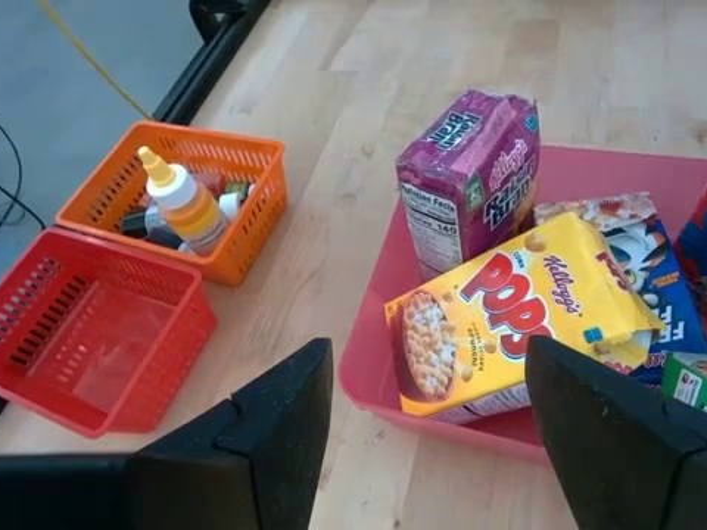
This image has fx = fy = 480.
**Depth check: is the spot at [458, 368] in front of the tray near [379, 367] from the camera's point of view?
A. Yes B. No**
A.

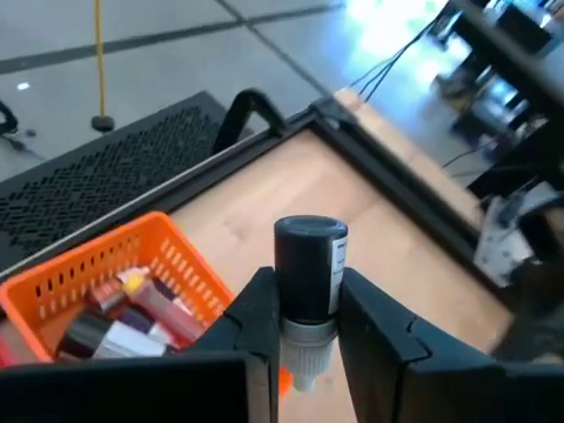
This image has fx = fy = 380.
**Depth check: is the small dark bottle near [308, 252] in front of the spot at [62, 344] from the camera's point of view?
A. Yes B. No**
A.

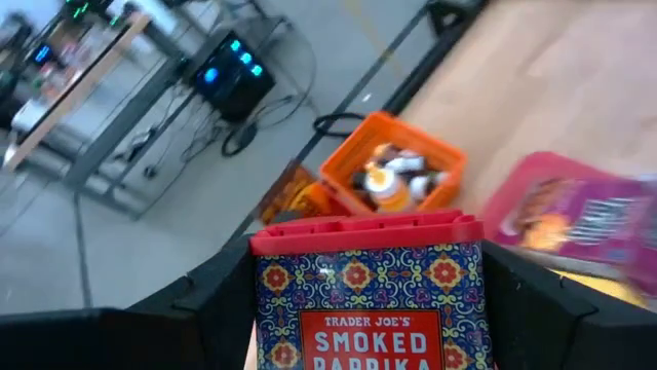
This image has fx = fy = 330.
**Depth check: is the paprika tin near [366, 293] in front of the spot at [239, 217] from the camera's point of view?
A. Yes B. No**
A.

